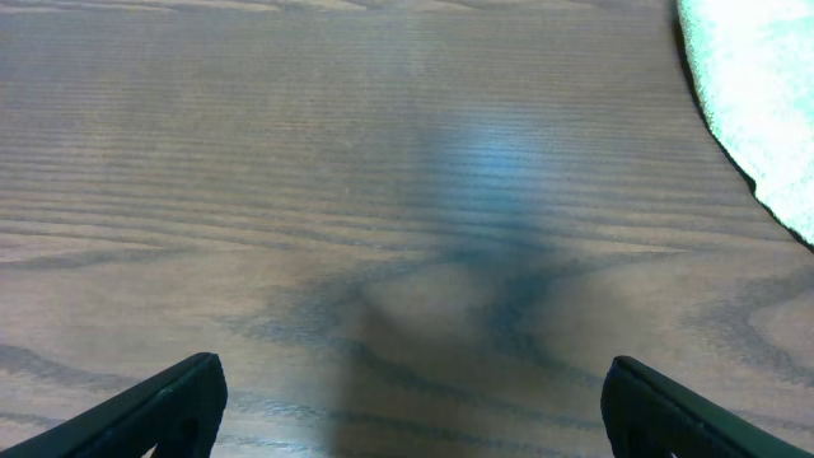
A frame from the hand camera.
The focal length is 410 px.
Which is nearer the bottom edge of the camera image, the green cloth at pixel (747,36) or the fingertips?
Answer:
the fingertips
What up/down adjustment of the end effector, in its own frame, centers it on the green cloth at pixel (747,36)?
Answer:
up 2.7 in
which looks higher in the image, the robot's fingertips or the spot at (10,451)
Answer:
the robot's fingertips
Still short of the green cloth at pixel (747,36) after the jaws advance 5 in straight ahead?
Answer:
yes
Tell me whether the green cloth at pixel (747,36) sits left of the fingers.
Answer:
no
